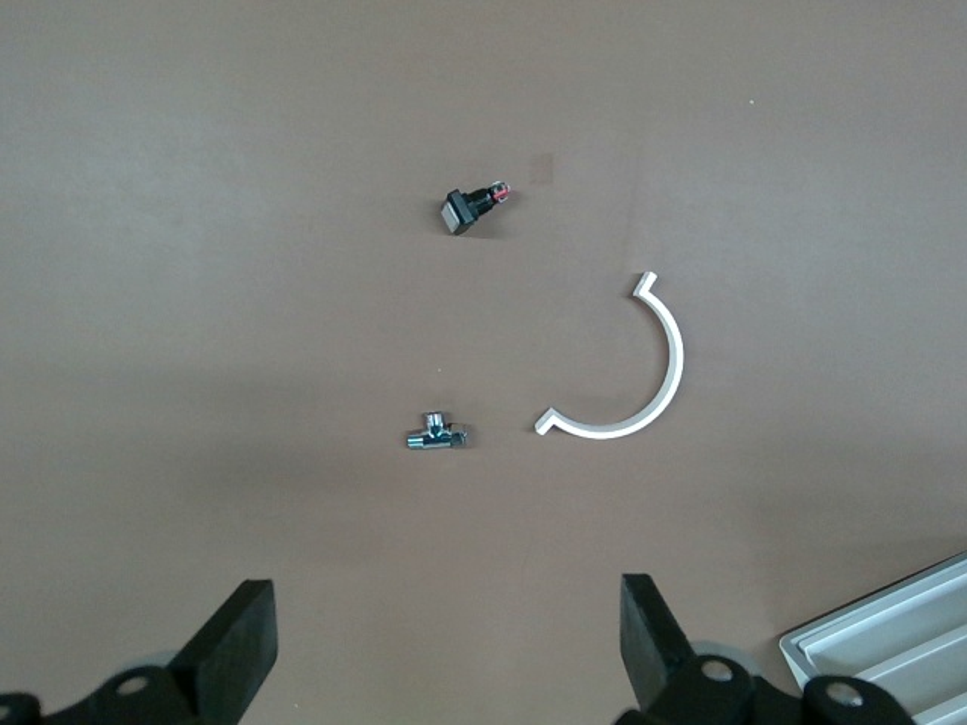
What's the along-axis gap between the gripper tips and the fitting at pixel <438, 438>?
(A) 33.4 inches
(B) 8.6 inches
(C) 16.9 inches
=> C
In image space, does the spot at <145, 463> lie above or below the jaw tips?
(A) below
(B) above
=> B
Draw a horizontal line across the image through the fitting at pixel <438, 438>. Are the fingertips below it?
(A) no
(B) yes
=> B
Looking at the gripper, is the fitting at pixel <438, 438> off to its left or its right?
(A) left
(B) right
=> A
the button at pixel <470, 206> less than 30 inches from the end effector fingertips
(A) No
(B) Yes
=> B
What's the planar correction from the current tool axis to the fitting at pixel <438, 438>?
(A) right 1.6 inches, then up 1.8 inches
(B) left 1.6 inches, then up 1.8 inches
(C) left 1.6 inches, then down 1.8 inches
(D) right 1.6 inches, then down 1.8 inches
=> C
